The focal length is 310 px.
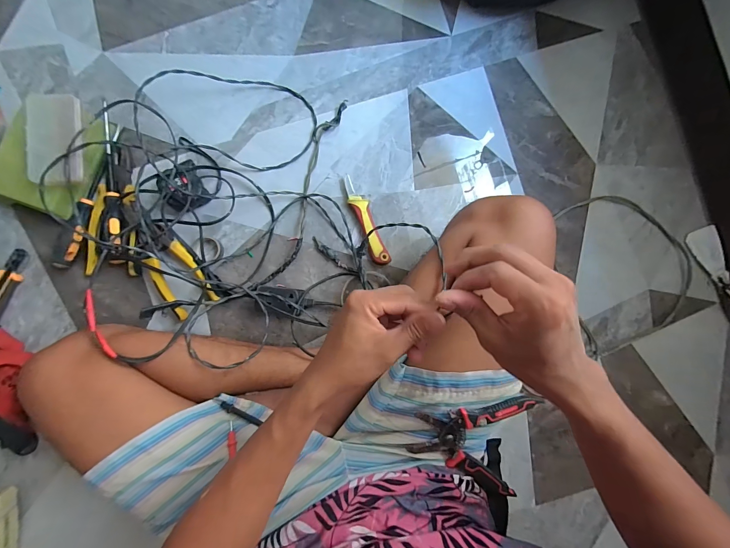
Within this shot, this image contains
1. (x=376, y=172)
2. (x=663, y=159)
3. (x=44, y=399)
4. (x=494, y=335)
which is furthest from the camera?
(x=663, y=159)

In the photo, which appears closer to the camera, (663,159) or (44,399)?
(44,399)

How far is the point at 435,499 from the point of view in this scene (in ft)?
1.167

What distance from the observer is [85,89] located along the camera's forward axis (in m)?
0.527

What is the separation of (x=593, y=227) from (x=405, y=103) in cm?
43.1

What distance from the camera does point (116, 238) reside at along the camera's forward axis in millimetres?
479

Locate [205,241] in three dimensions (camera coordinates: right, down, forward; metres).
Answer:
(-0.263, -0.053, 0.512)

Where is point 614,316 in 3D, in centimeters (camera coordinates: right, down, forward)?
(47.6, 8.0, 59.2)

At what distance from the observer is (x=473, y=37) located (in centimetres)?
60.5

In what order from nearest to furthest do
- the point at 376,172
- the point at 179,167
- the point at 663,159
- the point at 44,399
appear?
the point at 44,399 → the point at 179,167 → the point at 376,172 → the point at 663,159

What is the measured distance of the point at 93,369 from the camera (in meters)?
0.372

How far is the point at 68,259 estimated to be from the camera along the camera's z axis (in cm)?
47.6

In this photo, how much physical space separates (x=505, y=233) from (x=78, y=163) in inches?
24.10

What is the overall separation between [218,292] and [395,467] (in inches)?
14.58

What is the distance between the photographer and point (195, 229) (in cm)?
50.9

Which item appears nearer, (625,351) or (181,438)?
(181,438)

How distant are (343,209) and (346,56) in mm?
292

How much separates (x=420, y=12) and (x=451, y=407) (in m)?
0.702

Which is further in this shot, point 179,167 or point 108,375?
point 179,167

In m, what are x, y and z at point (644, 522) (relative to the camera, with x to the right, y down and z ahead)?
(0.236, 0.210, 0.263)

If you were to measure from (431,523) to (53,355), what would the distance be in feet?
1.566

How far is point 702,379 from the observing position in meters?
0.618

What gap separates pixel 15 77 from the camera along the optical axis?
51.3cm
